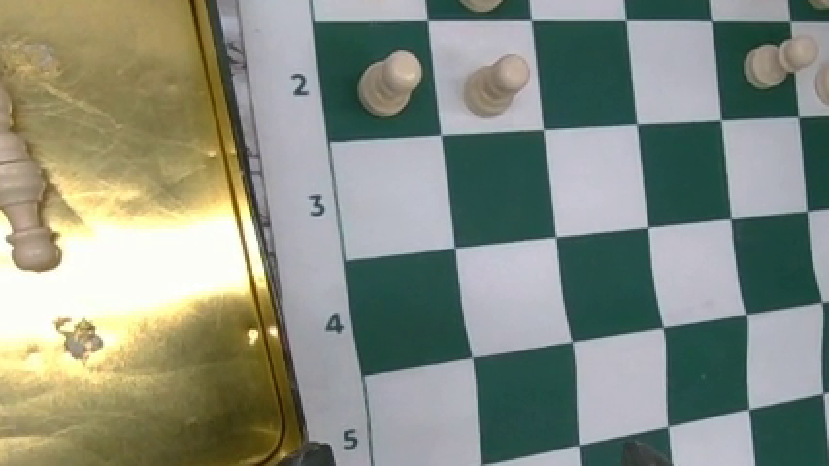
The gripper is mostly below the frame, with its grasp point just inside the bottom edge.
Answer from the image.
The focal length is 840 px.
Operator: How far is it from the fingertips to the board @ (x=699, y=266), in centimetres? Number only.
Robot: 19.0
Operator: How far must the end effector move forward until its tips are level with the gold tray @ (x=123, y=433), in centimetres? Number only.
Robot: 5.7
Operator: Is the gold tray @ (x=123, y=433) sitting left or right of the fingertips?
Robot: left
